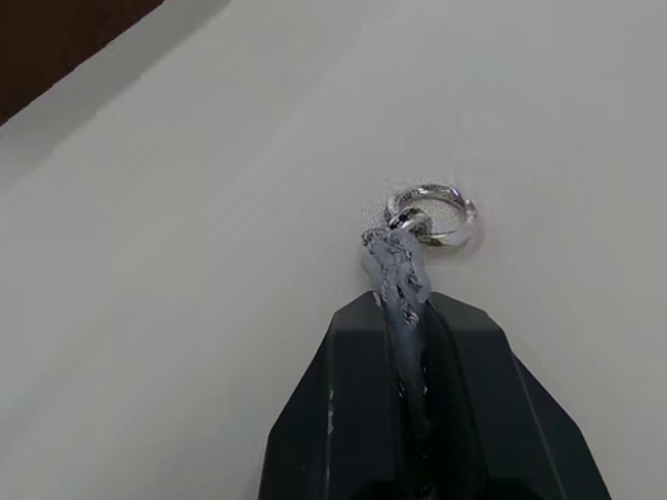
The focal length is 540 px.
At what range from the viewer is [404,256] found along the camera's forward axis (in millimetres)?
107

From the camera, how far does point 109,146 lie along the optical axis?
14.5 cm

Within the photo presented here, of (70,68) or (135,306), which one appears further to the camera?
(70,68)

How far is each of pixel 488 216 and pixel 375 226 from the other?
0.025 meters

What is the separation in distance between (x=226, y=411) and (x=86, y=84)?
11.5 cm

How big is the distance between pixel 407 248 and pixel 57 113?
0.111 m

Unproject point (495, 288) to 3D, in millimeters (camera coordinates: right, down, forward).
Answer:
(32, 8, 105)

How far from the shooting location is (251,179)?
13.2 cm

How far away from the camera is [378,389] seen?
0.066 meters

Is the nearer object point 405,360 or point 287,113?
point 405,360

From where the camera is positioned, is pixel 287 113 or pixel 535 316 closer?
pixel 535 316

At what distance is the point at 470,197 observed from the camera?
122 millimetres

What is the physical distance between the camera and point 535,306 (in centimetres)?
10.2

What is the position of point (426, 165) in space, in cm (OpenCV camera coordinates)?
(2.2, -2.0, 13.0)

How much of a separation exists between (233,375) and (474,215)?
0.061 m

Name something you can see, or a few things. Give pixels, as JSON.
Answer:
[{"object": "chain", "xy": [398, 274]}]

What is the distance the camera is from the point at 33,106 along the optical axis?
0.515 feet

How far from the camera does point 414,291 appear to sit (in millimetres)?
101
